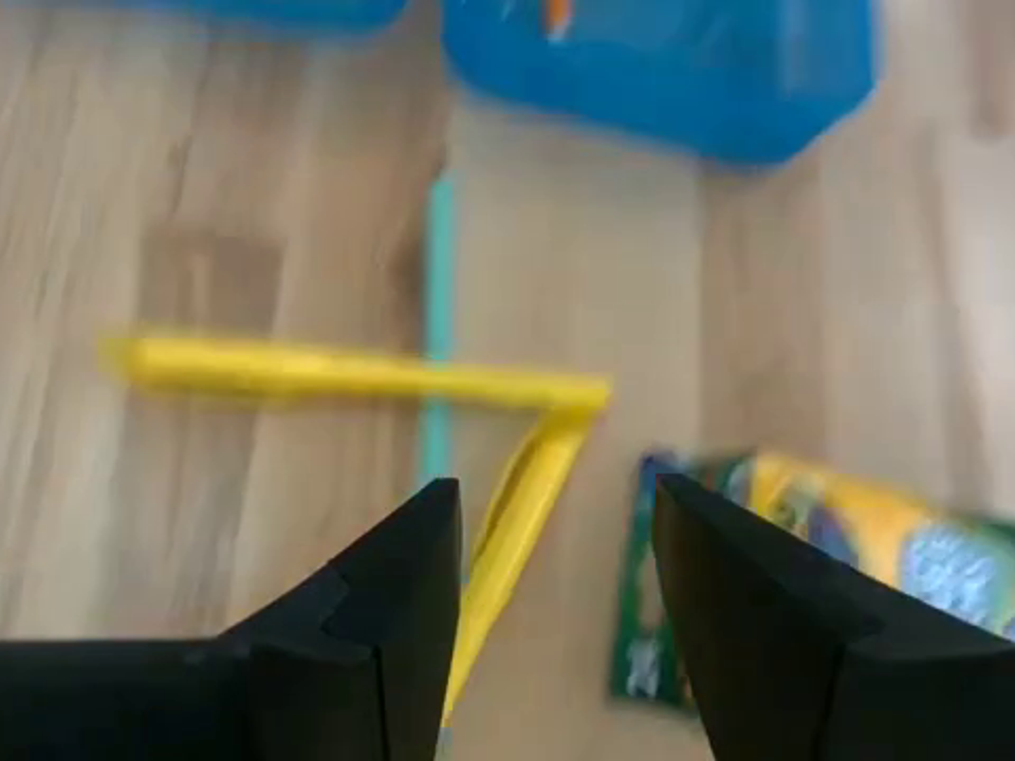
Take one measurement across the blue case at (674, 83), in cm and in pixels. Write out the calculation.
Actual size ≈ 12.7 cm
Endpoints: (468, 83), (874, 83)
Apparent size = 874 − 468 = 406 px
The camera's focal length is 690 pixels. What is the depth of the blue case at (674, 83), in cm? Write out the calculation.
Depth = focal length × actual size / apparent size = 690 × 12.7 / 406 = 21.6 cm
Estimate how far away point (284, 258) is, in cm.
19.9
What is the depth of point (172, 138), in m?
0.20
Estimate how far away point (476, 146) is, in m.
0.22
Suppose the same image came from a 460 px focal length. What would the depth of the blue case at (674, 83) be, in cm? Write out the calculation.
Depth = focal length × actual size / apparent size = 460 × 12.7 / 406 = 14.4 cm
